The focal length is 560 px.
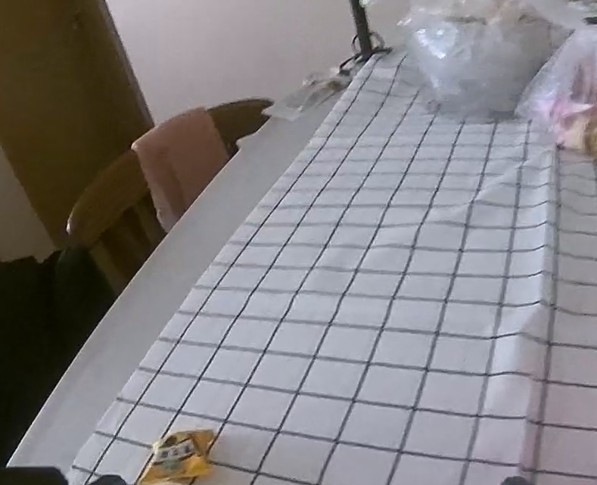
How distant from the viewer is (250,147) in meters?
0.860

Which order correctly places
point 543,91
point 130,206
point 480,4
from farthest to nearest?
1. point 130,206
2. point 480,4
3. point 543,91

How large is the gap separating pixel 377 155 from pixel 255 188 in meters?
0.163

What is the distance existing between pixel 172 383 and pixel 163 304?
0.122 metres

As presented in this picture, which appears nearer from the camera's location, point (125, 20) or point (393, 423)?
point (393, 423)

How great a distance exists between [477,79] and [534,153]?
145mm

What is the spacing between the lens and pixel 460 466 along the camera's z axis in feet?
1.082

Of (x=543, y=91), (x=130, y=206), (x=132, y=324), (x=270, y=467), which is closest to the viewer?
(x=270, y=467)

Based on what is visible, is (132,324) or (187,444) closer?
(187,444)

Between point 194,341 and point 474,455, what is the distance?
0.276 meters

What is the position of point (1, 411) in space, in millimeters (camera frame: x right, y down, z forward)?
(-421, 218, 689)

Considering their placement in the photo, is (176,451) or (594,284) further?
(594,284)

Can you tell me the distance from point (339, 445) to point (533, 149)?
452 millimetres

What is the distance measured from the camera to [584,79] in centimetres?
57.4

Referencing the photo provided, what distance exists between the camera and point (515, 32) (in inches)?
25.97

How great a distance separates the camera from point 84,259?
0.843m

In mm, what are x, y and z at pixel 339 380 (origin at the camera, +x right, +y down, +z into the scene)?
(31, 105, 420)

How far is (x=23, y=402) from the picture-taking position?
71.1cm

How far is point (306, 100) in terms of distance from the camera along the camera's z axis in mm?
957

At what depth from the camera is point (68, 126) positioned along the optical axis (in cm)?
241.3

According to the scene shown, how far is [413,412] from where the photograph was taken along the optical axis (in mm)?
378

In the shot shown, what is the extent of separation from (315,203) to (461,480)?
396mm

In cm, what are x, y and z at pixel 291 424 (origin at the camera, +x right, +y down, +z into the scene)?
(-0.5, 13.2, 39.7)
